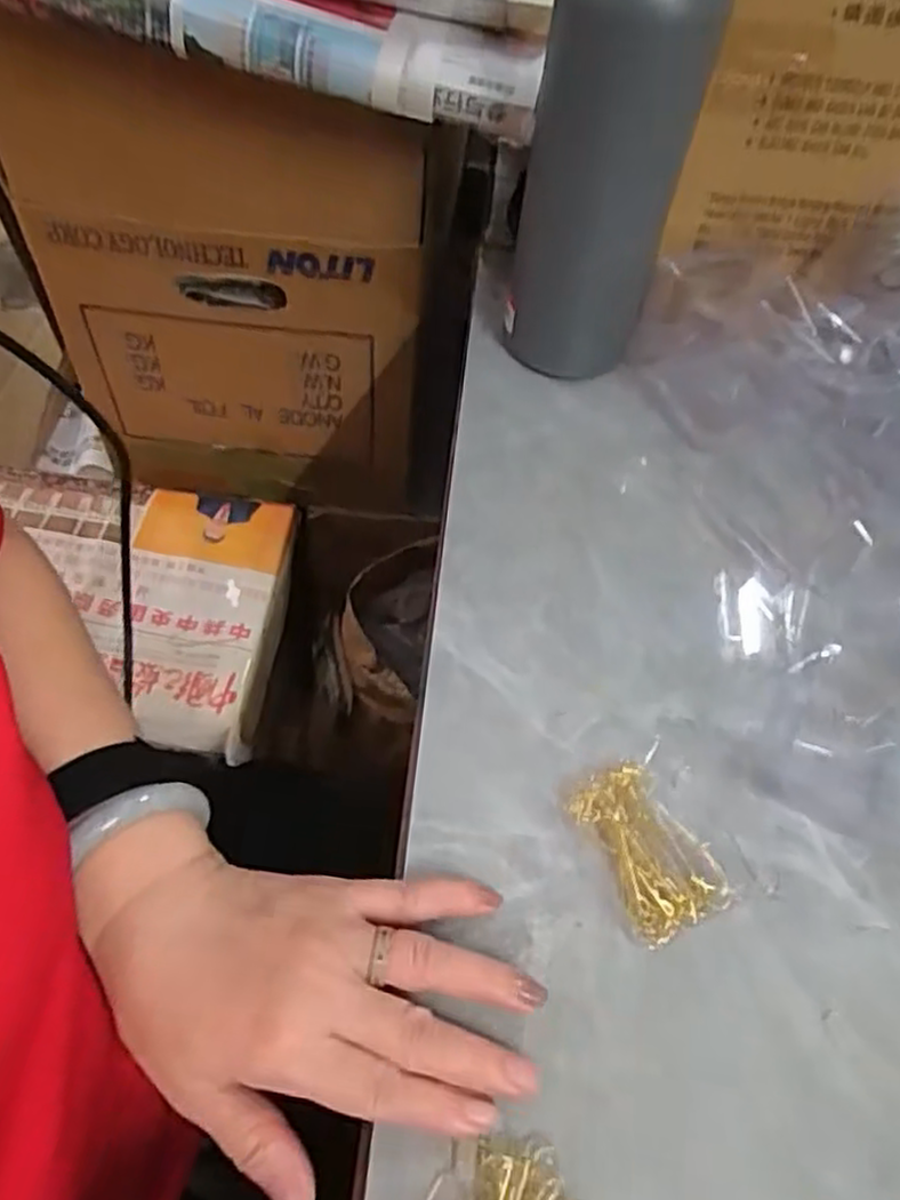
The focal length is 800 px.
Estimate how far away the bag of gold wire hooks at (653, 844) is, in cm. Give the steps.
Edges: (603, 765), (693, 925)
True span ≈ 7.9 cm
Span in the image = sqrt((693 - 603)^2 + (925 - 765)^2) = 184 px
Distance from the camera = focal length * true span / span in the image = 800 * 7.9 / 184 = 34.3 cm
